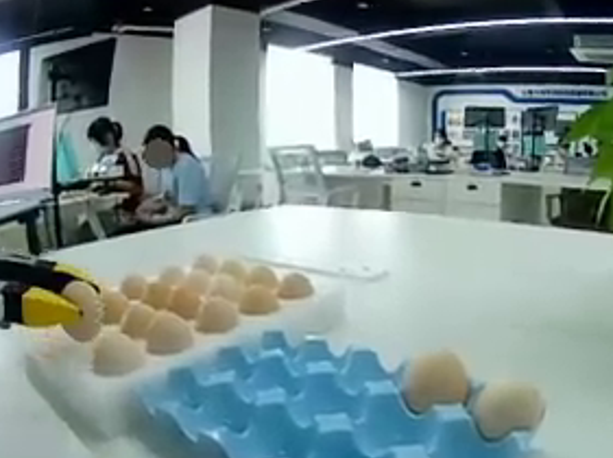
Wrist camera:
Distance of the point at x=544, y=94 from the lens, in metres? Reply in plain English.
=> Looking through the camera, the point at x=544, y=94 is about 5.15 m away.
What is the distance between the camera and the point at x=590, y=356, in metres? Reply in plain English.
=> The range from the camera to the point at x=590, y=356 is 0.35 m.
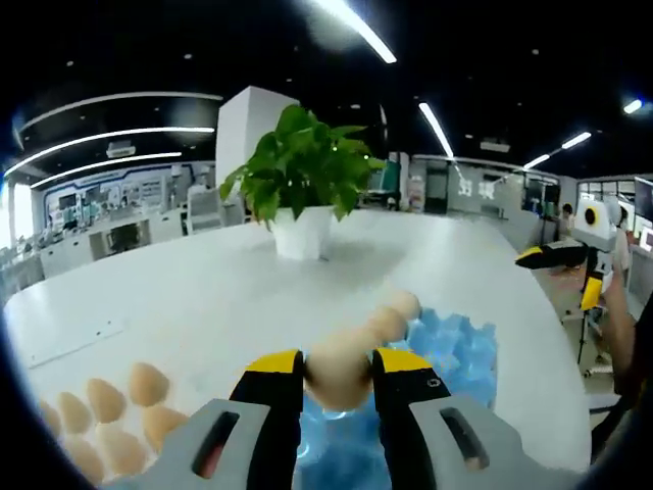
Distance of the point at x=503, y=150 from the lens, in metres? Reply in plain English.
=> Looking through the camera, the point at x=503, y=150 is about 3.84 m away.
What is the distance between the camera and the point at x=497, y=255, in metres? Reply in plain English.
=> The range from the camera to the point at x=497, y=255 is 0.56 m.
